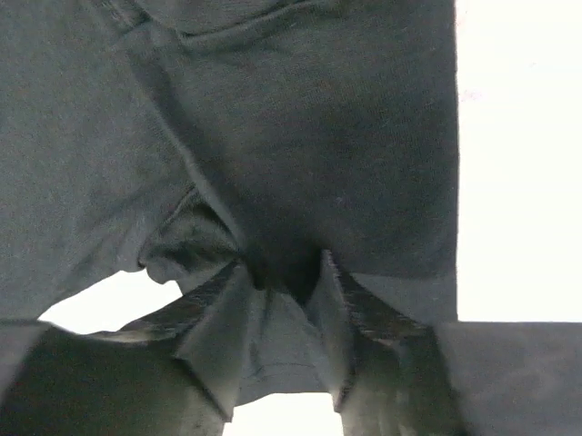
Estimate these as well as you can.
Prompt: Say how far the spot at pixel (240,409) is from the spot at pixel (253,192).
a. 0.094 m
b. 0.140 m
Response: b. 0.140 m

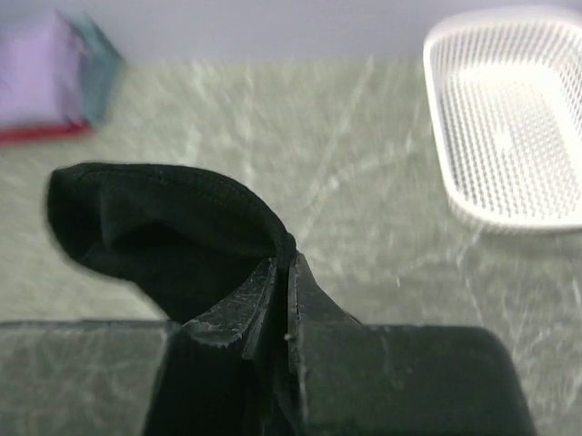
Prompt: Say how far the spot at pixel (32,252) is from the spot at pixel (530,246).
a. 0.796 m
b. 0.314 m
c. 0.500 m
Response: a. 0.796 m

